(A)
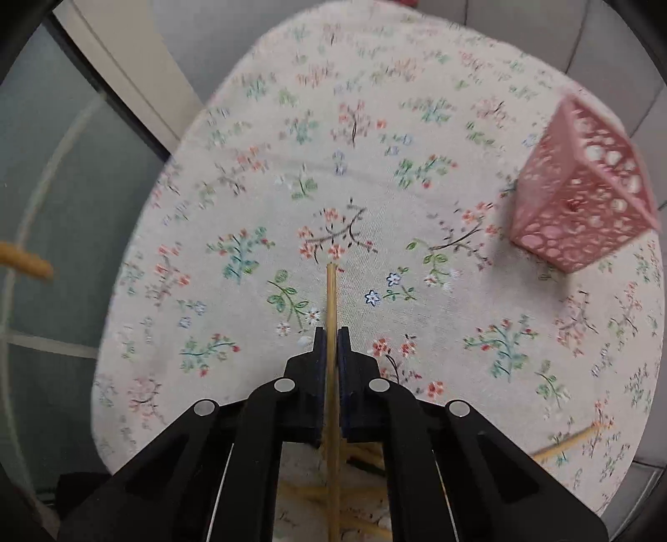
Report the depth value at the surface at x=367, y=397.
7.4 cm
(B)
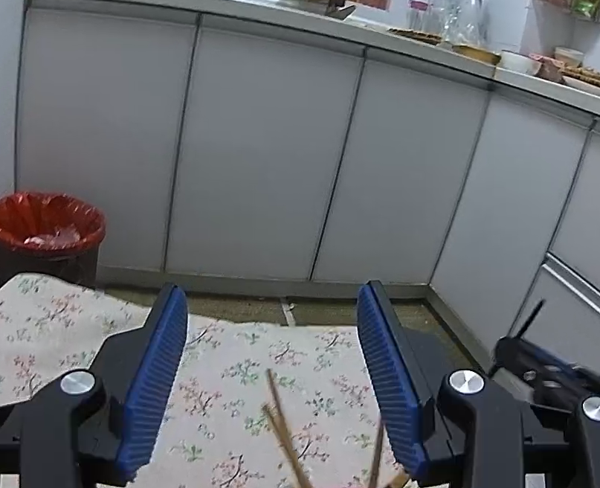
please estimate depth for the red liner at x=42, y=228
88.0 cm
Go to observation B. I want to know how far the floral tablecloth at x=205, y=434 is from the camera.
47.1 cm
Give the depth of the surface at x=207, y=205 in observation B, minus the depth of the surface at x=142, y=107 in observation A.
92.8 cm
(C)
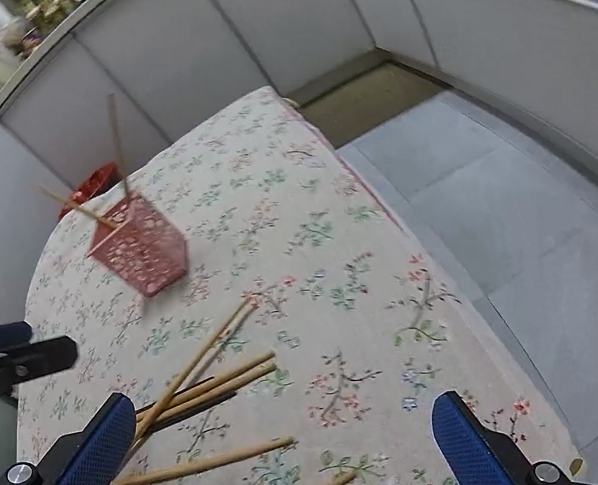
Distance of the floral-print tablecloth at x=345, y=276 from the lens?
29.0 cm
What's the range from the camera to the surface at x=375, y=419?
20.4 cm
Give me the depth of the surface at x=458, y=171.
73.9 cm
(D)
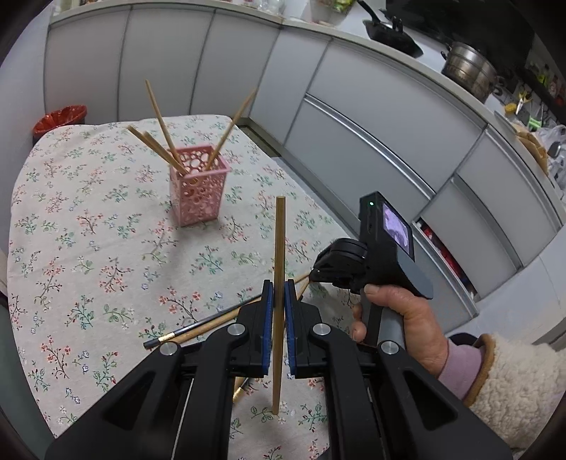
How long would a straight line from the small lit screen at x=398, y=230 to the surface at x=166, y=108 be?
114.6 cm
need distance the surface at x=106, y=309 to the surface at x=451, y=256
92.4 cm
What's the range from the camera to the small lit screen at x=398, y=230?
21.9 cm
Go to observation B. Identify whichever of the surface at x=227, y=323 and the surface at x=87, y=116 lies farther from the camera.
The surface at x=87, y=116
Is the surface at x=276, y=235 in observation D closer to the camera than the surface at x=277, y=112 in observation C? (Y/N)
Y
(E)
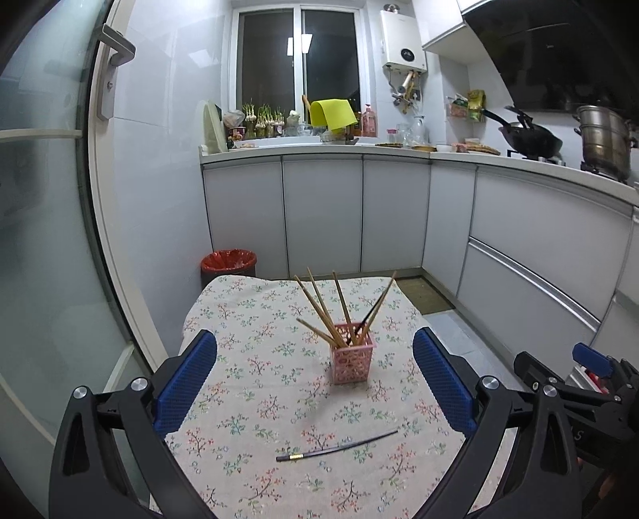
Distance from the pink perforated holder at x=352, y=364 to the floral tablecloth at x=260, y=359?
20.3 cm
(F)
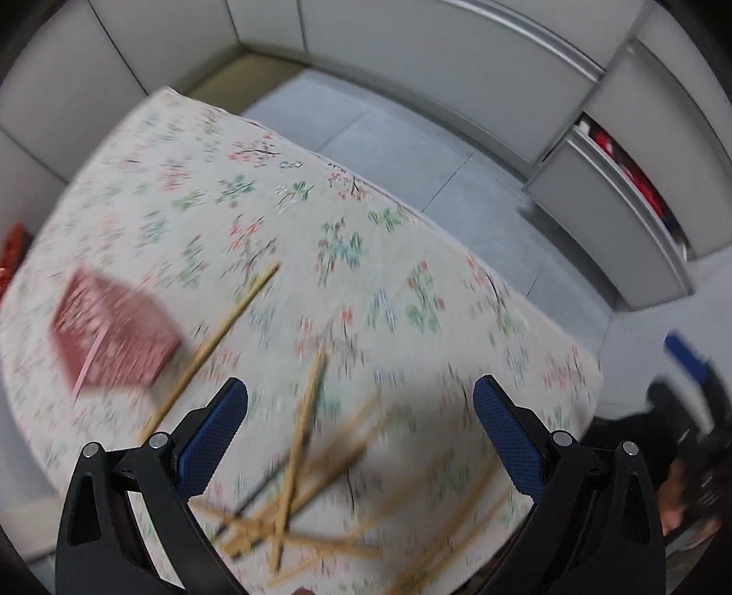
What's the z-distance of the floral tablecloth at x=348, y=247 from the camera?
24.8 cm
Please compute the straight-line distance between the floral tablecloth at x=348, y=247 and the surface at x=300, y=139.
55.9 cm
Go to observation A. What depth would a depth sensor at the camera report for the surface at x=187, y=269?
19.9 cm
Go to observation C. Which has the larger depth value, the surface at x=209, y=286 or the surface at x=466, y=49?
The surface at x=466, y=49
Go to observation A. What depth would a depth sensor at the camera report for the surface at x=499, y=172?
18.3 cm
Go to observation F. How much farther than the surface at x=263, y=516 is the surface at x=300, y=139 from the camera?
43.4 cm
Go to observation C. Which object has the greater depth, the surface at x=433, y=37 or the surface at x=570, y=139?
The surface at x=433, y=37
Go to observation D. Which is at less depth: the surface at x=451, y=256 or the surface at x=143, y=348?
The surface at x=143, y=348
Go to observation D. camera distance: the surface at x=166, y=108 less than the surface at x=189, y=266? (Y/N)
N
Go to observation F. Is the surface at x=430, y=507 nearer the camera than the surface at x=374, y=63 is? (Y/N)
Y
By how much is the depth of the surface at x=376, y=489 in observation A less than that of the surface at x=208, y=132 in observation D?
38.7 cm
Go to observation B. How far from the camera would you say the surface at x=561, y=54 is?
134.3 cm
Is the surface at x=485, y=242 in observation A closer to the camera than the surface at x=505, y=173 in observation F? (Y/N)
Y
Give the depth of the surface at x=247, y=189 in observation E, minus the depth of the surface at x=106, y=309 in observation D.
92.4 cm
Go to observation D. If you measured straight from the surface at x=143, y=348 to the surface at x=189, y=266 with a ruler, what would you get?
12.9 cm
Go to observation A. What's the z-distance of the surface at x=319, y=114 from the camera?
22.7 cm
